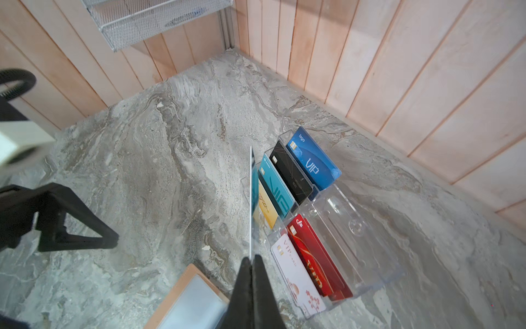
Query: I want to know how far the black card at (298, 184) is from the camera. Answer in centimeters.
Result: About 25.0 centimeters
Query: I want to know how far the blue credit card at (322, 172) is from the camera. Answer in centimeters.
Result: About 23.7 centimeters
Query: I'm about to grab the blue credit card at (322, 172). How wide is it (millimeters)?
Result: About 34 millimeters
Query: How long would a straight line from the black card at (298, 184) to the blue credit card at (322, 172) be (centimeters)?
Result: About 3.4 centimeters
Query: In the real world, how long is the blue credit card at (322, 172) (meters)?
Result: About 0.084 meters
